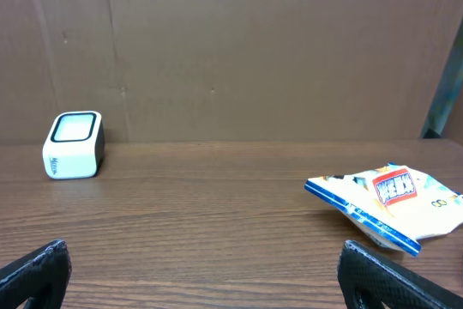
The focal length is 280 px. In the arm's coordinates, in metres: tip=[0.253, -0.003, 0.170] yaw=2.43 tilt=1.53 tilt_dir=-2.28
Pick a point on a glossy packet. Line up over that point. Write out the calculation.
Glossy packet: at (404, 209)
Going straight down, the gripper lands: below the picture
Gap right in the picture ≈ 0.262 m
Gap up in the picture ≈ 0.226 m
Picture right, in the arm's axes = (cos(yaw), sin(yaw)) = (cos(2.43), sin(2.43)) = (-0.757, 0.653)
Picture up, in the arm's axes = (-sin(yaw), cos(yaw)) = (-0.653, -0.757)
Move = gap right · picture right + gap up · picture up = 0.262 · (-0.757, 0.653) + 0.226 · (-0.653, -0.757) = (-0.346, 0.000) m
Target = tip + move = (0.253, -0.003) + (-0.346, 0.000) = (-0.093, -0.003) m
Length of the move = √((-0.346)² + 0.000²) = 0.346 m
Lined up before the move (within 0.02 m)? 0.346 ≥ 0.02, so no
